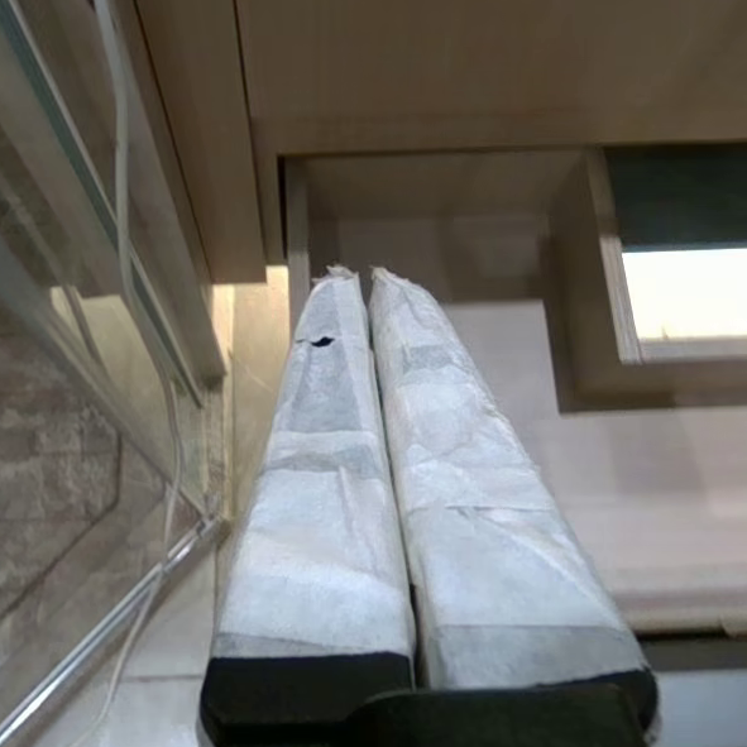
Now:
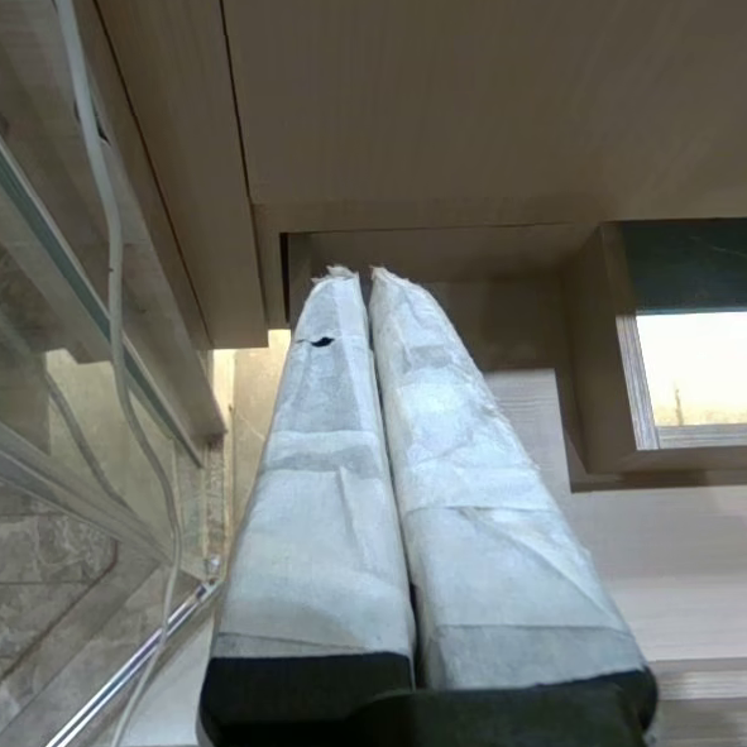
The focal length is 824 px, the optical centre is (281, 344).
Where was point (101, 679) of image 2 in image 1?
[105, 610]
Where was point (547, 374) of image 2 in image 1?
[536, 305]
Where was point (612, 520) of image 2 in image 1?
[597, 440]
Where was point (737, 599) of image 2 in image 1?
[719, 513]
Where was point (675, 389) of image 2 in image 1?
[660, 319]
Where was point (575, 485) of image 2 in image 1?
[563, 409]
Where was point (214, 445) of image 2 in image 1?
[214, 387]
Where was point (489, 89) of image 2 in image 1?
out of view
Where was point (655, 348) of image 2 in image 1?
[641, 280]
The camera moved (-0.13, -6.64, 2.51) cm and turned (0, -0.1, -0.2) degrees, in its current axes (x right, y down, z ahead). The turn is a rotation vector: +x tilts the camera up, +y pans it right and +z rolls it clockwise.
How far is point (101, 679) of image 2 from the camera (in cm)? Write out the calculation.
Same point in image 1: (105, 610)
Lens distortion: small
Corrected for the turn = (105, 610) rotated by (0, 0.1, 0.2) degrees = (106, 609)
Disparity in y = 609 - 679 = -70 px
Pixels from centre = 609 - 344 = 265 px
Depth = (focal length × move down - pixels from centre × move ahead) / disparity = (824 × (-6.64) - 265 × 2.51) / (-70) = (-5471.36 - 665.15) / (-70) = -6136.51 / (-70) = 87.7 cm
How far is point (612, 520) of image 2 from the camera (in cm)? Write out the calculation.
Same point in image 1: (597, 440)
Lens distortion: small
Corrected for the turn = (597, 440) rotated by (0, 0.1, 0.2) degrees = (598, 441)
Disparity in y = 441 - 520 = -79 px
Pixels from centre = 441 - 344 = 97 px
Depth = (focal length × move down - pixels from centre × move ahead) / disparity = (824 × (-6.64) - 97 × 2.51) / (-79) = (-5471.36 - 243.47) / (-79) = -5714.83 / (-79) = 72.3 cm
